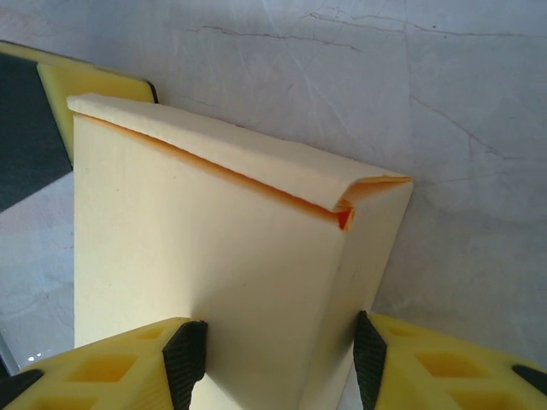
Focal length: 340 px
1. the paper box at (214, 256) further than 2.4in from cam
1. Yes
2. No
1.
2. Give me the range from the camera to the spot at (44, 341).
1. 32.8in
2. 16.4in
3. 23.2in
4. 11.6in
4.
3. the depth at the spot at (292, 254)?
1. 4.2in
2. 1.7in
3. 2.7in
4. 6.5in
3.
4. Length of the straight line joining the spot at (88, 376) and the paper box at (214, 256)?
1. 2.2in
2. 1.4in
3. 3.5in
2.
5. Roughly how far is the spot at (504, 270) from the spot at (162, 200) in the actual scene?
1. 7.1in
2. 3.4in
2.
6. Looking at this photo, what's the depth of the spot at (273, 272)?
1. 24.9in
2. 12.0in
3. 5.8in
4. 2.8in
4.
